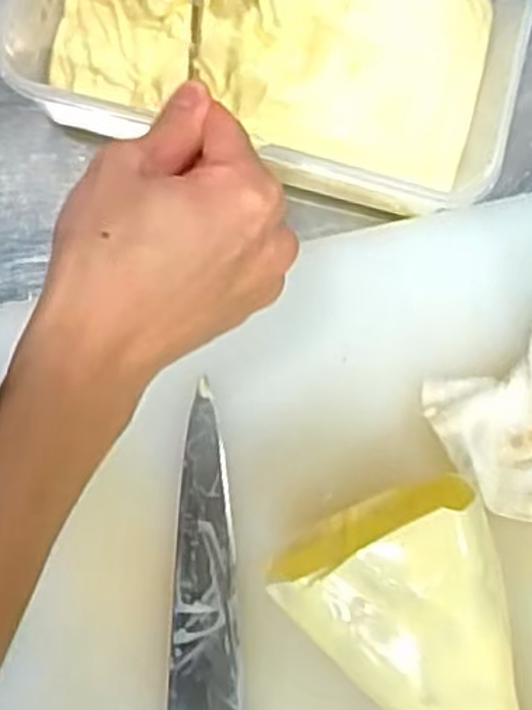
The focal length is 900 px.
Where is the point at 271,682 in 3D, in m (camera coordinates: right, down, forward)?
(0.002, 0.164, 0.468)

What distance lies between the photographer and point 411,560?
15.41 inches

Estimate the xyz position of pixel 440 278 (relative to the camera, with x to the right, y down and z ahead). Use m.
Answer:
(0.092, -0.041, 0.479)

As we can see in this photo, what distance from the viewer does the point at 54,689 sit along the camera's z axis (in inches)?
17.18

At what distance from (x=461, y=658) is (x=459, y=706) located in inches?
0.85

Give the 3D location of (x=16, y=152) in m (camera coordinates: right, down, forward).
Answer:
(-0.141, -0.115, 0.494)

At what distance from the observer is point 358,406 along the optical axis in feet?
1.543

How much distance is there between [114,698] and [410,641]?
0.145 m

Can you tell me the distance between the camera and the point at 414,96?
466 mm

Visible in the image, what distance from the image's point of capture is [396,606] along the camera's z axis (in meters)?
0.395

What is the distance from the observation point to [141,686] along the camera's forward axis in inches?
17.28

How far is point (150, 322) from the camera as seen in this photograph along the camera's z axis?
0.311m

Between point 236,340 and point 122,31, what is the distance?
0.578 feet

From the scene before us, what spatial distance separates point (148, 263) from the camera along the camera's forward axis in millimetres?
304

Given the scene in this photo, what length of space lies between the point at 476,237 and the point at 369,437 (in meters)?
0.121

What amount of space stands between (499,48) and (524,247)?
0.106 meters

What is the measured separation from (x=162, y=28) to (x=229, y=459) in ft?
0.751

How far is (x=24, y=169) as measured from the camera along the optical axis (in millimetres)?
493
